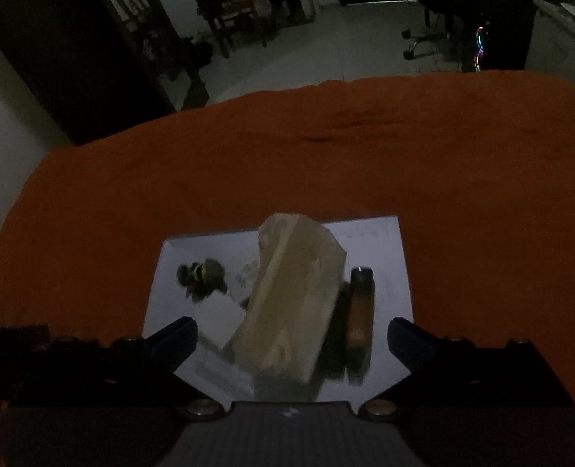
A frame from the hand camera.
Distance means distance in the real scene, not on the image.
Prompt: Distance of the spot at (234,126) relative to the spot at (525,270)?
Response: 63.4 centimeters

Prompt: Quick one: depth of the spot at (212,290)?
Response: 37.6 centimeters

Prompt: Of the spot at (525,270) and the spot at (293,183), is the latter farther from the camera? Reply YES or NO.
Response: YES

